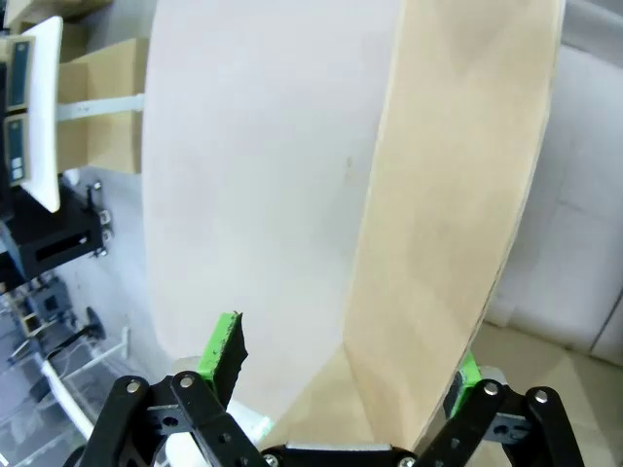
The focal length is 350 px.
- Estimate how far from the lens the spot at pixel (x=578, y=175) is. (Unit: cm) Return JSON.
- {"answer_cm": 21.6}
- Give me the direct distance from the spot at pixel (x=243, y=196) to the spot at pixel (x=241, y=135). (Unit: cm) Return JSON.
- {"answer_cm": 6.8}
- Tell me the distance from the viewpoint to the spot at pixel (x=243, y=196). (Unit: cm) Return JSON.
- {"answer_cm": 39.1}
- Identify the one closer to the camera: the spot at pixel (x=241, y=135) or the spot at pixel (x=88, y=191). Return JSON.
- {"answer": "spot at pixel (x=241, y=135)"}
